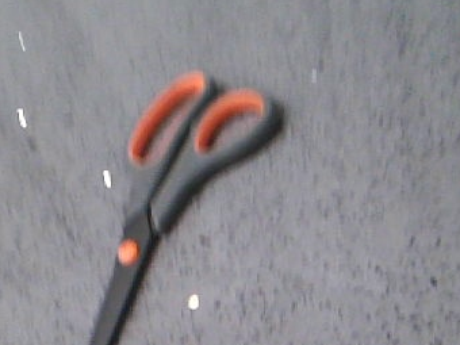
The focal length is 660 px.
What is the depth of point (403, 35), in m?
0.34
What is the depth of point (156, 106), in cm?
36.2
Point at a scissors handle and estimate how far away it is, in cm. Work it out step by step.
Position in the image: (199, 163)
Opposite edges: (151, 200), (267, 98)
Apparent size = sqrt((267 - 151)^2 + (200 - 98)^2) = 154 px
Physical size ≈ 7.7 cm
Distance = focal length * physical size / apparent size = 660 * 7.7 / 154 = 33.0 cm
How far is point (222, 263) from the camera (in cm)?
28.9
